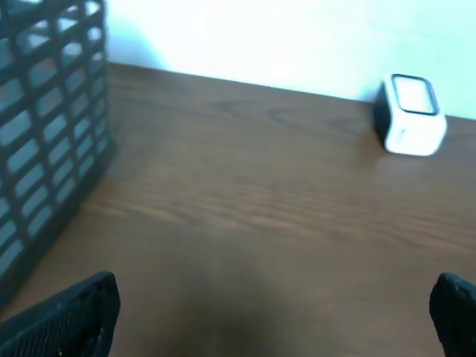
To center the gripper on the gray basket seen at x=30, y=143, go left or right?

It's left for the gray basket seen at x=30, y=143.

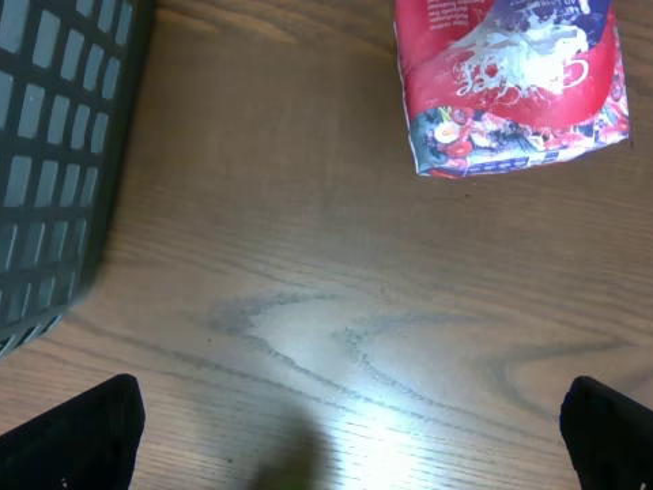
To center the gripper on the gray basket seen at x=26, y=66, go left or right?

It's left for the gray basket seen at x=26, y=66.

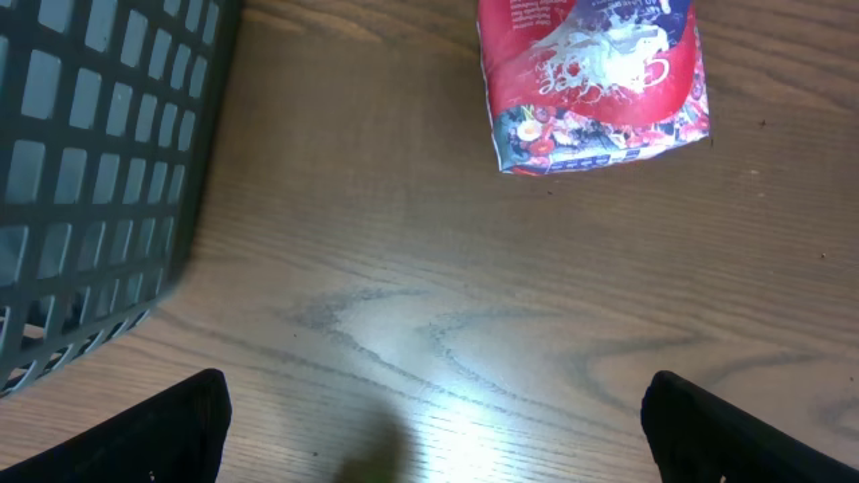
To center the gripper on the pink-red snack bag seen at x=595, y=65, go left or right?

It's right for the pink-red snack bag seen at x=595, y=65.

